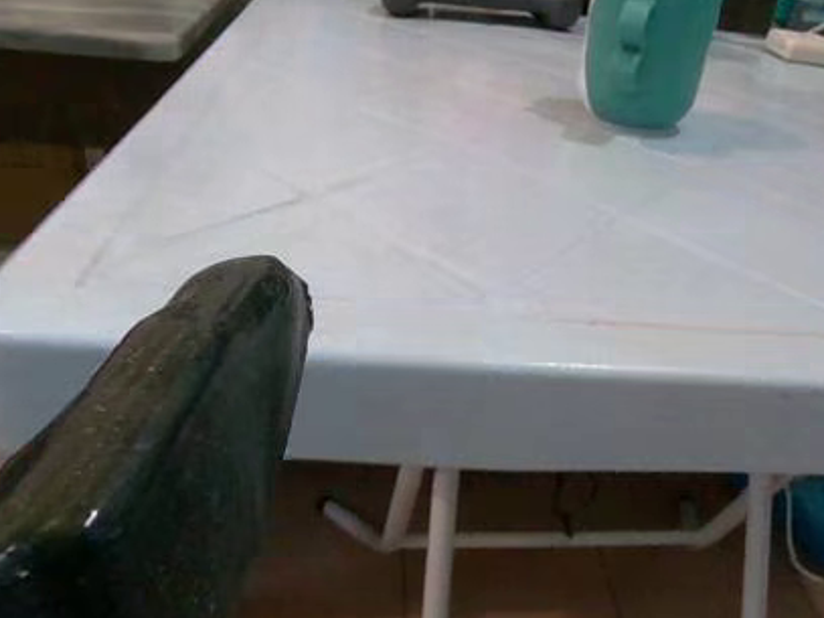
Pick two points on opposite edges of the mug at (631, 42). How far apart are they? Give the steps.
Real span ≈ 7.4 cm
Edge pixels: (588, 31), (704, 62)
Span in the image = sqrt((704 - 588)^2 + (62 - 31)^2) = 120 px
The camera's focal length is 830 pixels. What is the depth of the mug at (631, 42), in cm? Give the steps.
Depth = focal length * real span / span in the image = 830 * 7.4 / 120 = 51.2 cm
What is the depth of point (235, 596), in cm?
7.9
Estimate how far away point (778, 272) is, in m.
0.361
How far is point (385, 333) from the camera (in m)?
0.274
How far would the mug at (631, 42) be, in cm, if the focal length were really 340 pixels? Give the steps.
Depth = focal length * real span / span in the image = 340 * 7.4 / 120 = 21.0 cm
